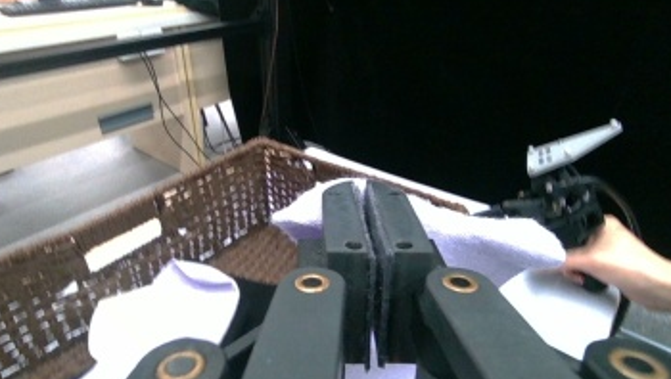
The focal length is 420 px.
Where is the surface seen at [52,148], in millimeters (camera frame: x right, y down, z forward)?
(-963, -141, 1359)

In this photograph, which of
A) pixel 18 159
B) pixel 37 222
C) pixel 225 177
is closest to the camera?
pixel 225 177

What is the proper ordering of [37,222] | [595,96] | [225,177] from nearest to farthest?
1. [225,177]
2. [595,96]
3. [37,222]

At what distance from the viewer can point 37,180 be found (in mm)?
1859

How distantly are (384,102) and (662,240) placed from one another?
3.023 ft

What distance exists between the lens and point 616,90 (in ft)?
3.568

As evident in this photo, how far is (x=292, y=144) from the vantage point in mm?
1775

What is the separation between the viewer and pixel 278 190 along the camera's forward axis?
0.511 metres

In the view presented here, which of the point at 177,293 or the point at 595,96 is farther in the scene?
the point at 595,96

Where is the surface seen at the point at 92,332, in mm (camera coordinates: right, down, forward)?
(-214, 126, 352)

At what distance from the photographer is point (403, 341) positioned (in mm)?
85

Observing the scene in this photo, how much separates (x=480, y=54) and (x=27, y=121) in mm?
1434

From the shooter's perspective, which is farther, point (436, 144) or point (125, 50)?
point (436, 144)

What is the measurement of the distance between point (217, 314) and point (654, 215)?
1212 mm

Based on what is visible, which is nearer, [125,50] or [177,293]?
[177,293]

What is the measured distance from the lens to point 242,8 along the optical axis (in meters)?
1.499

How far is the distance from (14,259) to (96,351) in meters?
0.101

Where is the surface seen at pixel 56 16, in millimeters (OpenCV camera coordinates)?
(-895, -557, 1281)

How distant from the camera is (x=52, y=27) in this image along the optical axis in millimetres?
1189

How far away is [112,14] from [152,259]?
134.4 centimetres

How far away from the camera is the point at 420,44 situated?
1383mm

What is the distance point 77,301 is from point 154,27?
4.221ft

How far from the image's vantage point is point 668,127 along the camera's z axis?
104.6 centimetres
